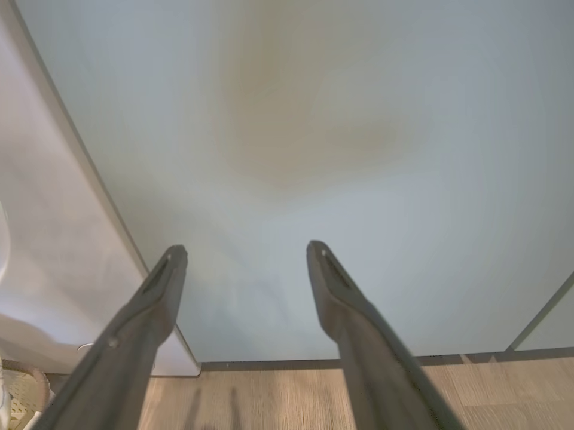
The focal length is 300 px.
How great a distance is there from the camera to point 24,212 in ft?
0.70

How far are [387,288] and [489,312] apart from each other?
5.14 inches

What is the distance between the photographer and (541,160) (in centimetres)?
21.9

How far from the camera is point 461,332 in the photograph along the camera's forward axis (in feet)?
1.21

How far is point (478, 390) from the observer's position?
1.488ft

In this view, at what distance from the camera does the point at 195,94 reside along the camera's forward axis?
16.9 cm

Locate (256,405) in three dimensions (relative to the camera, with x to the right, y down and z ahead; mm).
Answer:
(-46, 289, 435)

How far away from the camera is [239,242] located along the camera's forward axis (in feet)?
0.82

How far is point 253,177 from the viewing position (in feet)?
0.69

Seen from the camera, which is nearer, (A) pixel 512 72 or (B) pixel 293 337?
(A) pixel 512 72

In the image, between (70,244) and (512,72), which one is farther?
(70,244)

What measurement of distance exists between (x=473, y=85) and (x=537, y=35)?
0.121 ft

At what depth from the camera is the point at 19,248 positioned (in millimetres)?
240

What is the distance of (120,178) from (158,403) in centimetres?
40.9

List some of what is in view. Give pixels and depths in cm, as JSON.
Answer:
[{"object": "white washing machine", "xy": [16, 209], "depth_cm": 21.2}]

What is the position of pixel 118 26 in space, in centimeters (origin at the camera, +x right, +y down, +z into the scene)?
(-8.9, -10.1, 14.3)

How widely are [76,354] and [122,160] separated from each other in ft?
1.19

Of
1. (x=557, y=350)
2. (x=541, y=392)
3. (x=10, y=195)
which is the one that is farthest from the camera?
(x=557, y=350)
